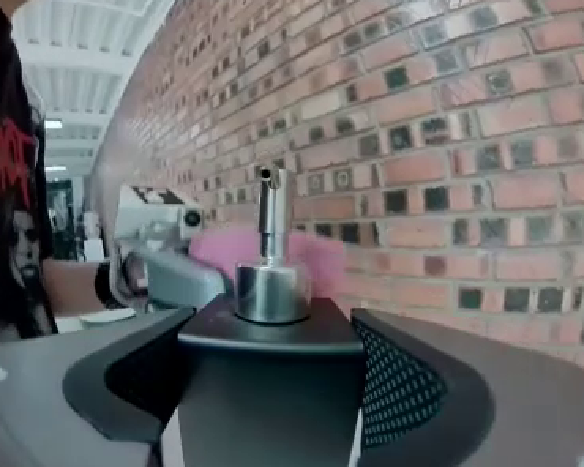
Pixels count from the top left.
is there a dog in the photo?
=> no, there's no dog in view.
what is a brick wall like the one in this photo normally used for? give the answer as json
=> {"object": "brick wall", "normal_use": "enclosing or dividing a building"}
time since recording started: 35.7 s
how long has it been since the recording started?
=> it's been 35.7 s since the recording started.
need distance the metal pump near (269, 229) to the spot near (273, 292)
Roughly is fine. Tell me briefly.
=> Looks like 3 centimetres.
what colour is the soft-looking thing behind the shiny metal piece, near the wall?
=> pink
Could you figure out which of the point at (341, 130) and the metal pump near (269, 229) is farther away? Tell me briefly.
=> The farther one is the point at (341, 130).
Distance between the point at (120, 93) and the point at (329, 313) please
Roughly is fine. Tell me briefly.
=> About 299 centimetres.
